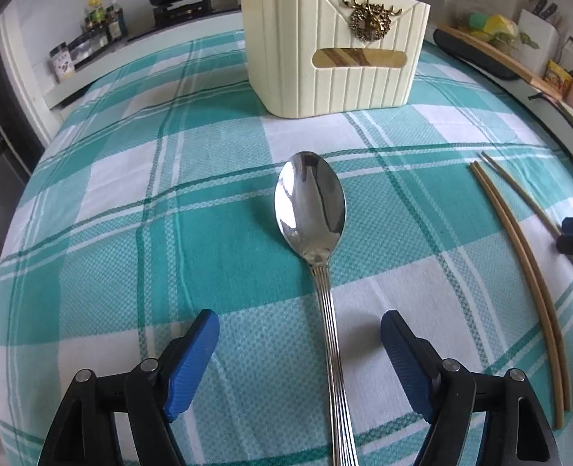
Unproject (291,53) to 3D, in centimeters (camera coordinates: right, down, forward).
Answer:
(0.2, -13.8, 15.8)

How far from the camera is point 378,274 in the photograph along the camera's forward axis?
0.129m

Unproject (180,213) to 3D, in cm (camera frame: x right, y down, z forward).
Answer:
(-7.0, -1.3, 15.7)

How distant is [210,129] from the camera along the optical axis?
0.211 metres

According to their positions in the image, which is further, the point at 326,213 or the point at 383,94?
the point at 383,94

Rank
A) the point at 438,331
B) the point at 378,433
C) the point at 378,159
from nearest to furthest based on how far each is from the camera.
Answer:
the point at 378,433
the point at 438,331
the point at 378,159

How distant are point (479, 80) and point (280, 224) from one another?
54.4 centimetres

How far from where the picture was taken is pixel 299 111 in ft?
0.672

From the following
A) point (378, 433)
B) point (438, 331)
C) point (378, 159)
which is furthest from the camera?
point (378, 159)

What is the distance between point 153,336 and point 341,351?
97mm

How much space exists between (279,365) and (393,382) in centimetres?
5.5

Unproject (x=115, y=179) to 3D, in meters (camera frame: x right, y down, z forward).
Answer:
(-0.154, -0.050, 0.185)

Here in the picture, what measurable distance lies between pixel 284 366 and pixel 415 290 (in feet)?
0.262

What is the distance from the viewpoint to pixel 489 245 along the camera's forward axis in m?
0.134

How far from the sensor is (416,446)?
7.6 centimetres

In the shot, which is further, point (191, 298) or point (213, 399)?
point (191, 298)

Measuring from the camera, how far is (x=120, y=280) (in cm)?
13.2

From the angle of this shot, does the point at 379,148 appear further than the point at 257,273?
Yes

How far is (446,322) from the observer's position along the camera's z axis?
0.360 feet

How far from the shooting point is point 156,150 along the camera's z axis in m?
0.201

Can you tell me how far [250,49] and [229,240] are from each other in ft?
0.645

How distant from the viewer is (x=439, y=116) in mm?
225

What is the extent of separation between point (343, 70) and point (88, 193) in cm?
25.1
